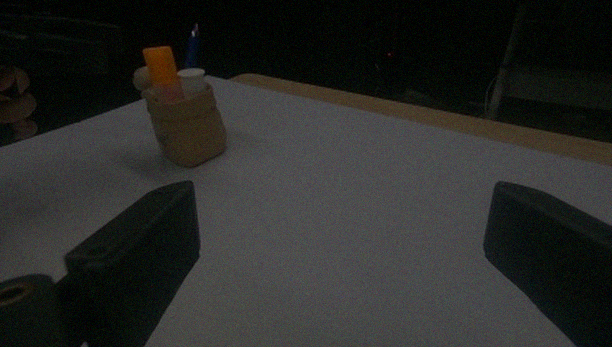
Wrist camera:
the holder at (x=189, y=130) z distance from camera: 33 centimetres
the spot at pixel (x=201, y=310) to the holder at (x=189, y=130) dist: 19 centimetres
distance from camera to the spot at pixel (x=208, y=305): 21 centimetres
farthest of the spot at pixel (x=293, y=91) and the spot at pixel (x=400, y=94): The spot at pixel (x=400, y=94)
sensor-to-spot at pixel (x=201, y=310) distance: 21 centimetres
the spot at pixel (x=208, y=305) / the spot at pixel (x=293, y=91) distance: 45 centimetres
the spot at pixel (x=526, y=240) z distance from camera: 7 centimetres
